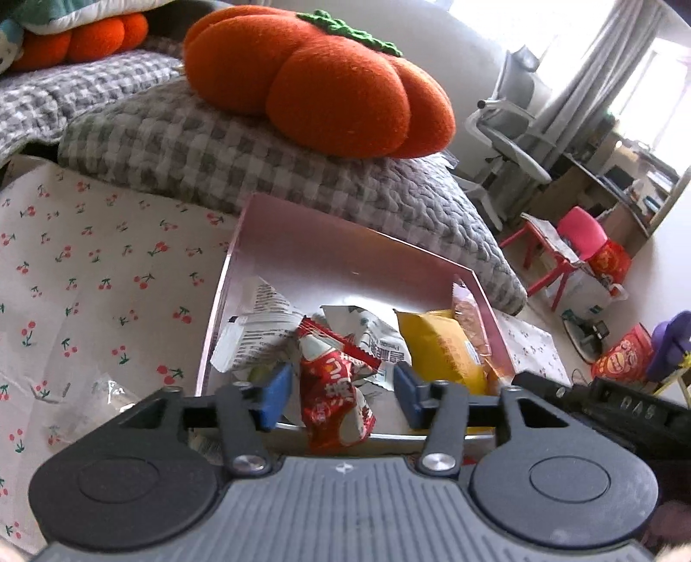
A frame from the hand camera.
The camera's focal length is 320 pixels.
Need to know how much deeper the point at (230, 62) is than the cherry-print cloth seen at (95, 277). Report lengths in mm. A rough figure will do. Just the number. 40
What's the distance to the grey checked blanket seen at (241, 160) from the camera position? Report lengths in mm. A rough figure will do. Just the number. 280
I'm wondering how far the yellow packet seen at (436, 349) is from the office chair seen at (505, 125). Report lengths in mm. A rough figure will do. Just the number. 1900
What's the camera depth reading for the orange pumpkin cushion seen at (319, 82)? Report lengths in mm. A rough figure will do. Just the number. 236
